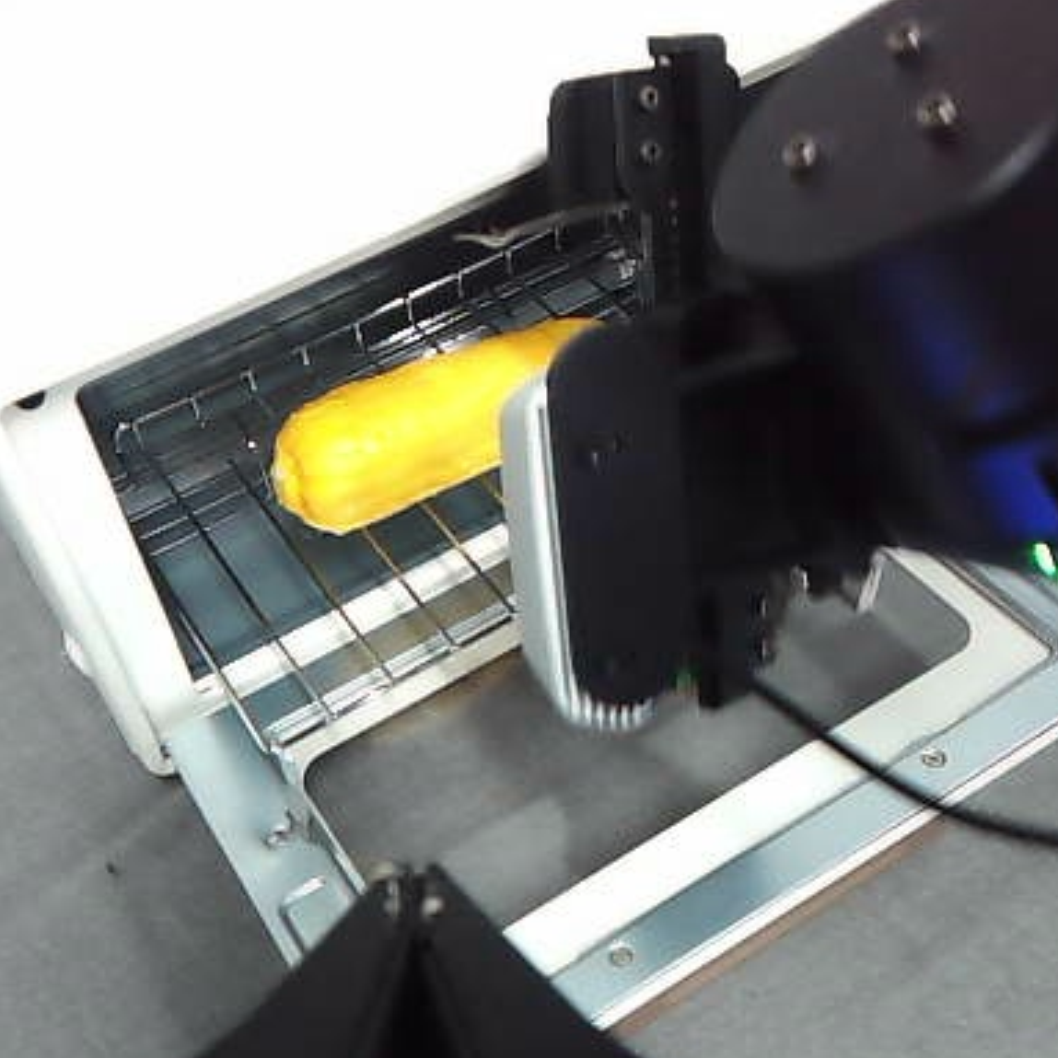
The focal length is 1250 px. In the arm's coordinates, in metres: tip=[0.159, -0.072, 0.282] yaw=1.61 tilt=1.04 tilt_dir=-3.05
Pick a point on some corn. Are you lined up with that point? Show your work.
Corn: at (407, 446)
Where the gripper would land if lowered straight down: below the picture
Offset right in the picture ≈ -0.017 m
Offset up in the picture ≈ 0.235 m
Picture right, in the arm's axes = (cos(yaw), sin(yaw)) = (cos(1.61), sin(1.61)) = (-0.039, 0.999)
Picture up, in the arm's axes = (-sin(yaw), cos(yaw)) = (-0.999, -0.039)
Move = offset right * picture right + offset up * picture up = -0.017 * (-0.039, 0.999) + 0.235 * (-0.999, -0.039) = (-0.234, -0.026) m
Target = tip + move = (0.159, -0.072) + (-0.234, -0.026) = (-0.075, -0.098) m
Length of the move = sqrt((-0.234)^2 + (-0.026)^2) = 0.235 m
Lined up (within 0.02 m)? 0.235 >= 0.02, so no
